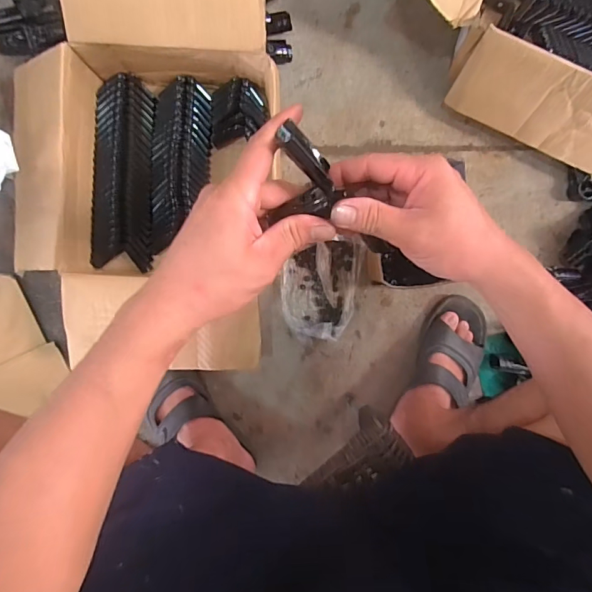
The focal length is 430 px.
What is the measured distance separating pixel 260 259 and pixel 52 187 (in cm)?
43.4

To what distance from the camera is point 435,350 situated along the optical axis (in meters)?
0.693

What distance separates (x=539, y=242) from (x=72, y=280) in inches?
29.69

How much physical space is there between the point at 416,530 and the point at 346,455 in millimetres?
120

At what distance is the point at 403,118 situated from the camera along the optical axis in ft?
2.370

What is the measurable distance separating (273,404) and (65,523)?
48.0 cm

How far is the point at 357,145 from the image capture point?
2.367 feet

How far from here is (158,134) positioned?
0.676 metres

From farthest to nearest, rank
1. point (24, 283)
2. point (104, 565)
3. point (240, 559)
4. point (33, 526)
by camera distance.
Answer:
point (24, 283)
point (240, 559)
point (104, 565)
point (33, 526)

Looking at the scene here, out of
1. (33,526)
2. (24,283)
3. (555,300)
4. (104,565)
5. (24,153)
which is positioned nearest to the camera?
(33,526)

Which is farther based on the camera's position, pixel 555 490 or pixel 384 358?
pixel 384 358

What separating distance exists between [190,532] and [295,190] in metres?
0.316

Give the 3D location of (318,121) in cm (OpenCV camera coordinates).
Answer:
(4.0, -30.0, 71.4)

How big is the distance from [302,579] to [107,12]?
2.302 feet

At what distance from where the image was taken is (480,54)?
2.034ft

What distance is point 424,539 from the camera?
45.2 centimetres

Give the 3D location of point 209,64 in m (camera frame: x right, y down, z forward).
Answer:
(-0.133, -0.360, 0.644)

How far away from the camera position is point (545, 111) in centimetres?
65.0

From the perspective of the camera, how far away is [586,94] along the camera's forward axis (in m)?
0.620

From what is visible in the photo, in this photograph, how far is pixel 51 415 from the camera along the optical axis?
0.911ft

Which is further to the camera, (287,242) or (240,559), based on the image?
(240,559)

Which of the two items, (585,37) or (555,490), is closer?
(555,490)

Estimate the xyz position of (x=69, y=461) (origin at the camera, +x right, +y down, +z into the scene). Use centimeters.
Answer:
(-13.6, 9.8, 27.5)
